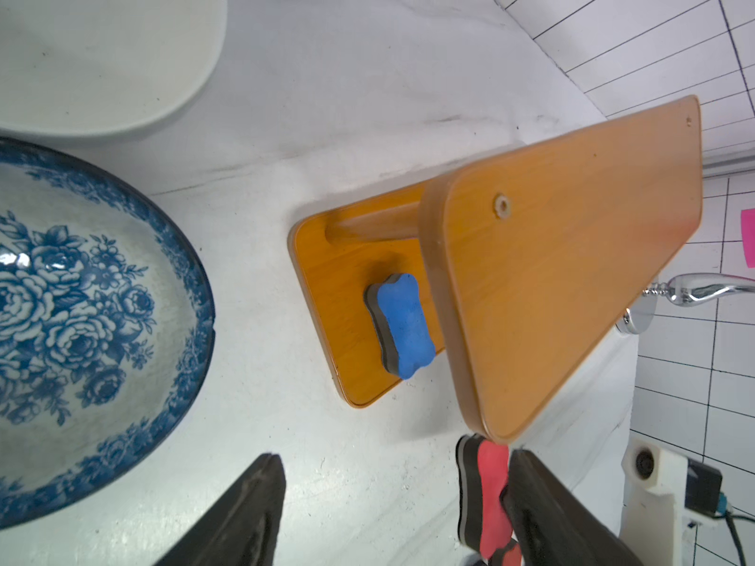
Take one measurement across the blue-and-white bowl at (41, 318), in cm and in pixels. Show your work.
True size ≈ 11.5 cm
Edges: (66, 156), (66, 505)
Size in pixels = 505 - 156 = 349 px
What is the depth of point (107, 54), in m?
0.15
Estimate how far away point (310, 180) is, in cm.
21.6
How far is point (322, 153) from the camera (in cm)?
22.0
